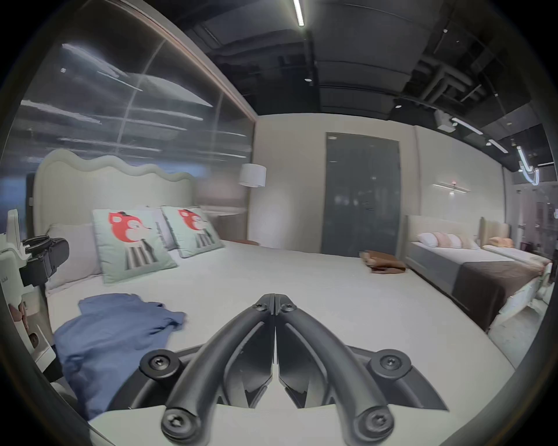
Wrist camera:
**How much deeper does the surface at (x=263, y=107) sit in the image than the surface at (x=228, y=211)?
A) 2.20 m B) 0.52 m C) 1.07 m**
B

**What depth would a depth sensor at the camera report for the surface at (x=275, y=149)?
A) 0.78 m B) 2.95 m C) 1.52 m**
B

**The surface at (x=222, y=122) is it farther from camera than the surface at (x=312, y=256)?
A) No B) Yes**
B

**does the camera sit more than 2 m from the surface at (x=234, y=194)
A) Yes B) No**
A

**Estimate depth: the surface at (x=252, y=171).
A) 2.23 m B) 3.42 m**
A

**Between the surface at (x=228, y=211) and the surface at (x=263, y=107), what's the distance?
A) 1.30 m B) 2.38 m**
B

